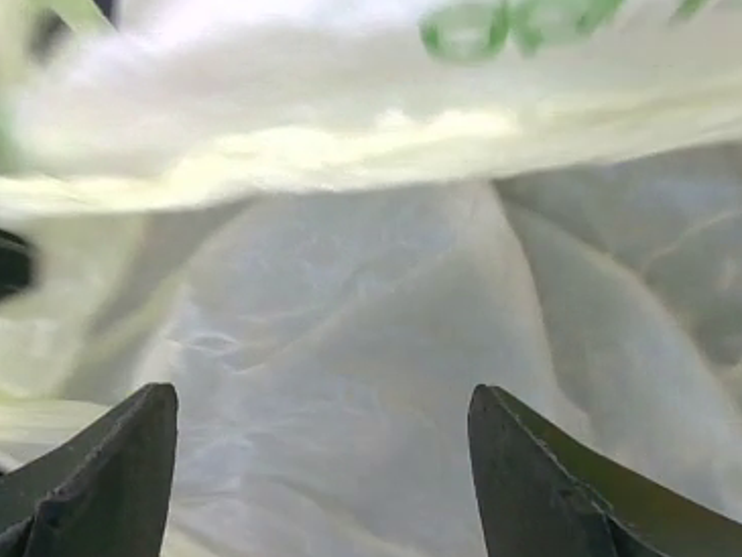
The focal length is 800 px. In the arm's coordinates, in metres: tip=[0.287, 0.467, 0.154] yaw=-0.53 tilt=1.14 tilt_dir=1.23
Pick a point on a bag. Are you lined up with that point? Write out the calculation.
Bag: pixel (720, 314)
Going straight down, the gripper lands at: (477, 442)
Offset right in the image ≈ 0.080 m
Offset up in the image ≈ 0.038 m
Image right, in the arm's axes = (cos(yaw), sin(yaw)) = (cos(-0.53), sin(-0.53)) = (0.863, -0.506)
Image up, in the arm's axes = (-sin(yaw), cos(yaw)) = (0.506, 0.863)
Move = offset right × image right + offset up × image up = 0.080 × (0.863, -0.506) + 0.038 × (0.506, 0.863) = (0.088, -0.008) m
Goal = tip + move = (0.287, 0.467) + (0.088, -0.008) = (0.375, 0.459) m
Length of the move = √(0.088² + (-0.008)²) = 0.088 m
Lined up (within 0.02 m)? 0.088 ≥ 0.02, so no
